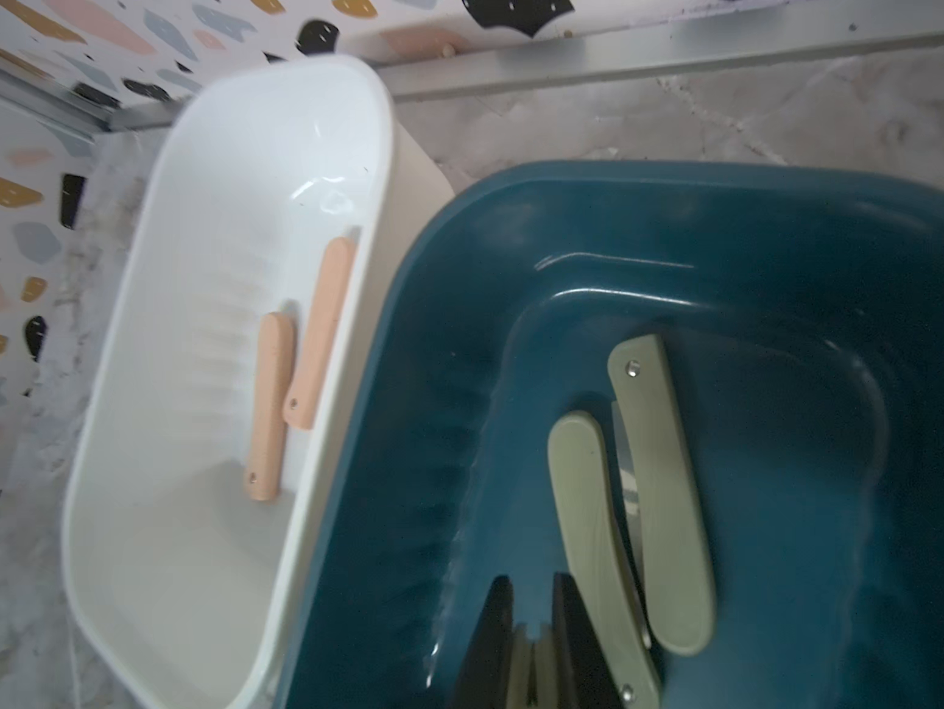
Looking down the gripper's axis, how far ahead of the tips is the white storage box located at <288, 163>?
19.3 centimeters

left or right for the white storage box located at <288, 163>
Left

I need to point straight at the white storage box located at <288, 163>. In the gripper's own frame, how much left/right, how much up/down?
14.2 centimeters to the left / 7.8 centimeters up

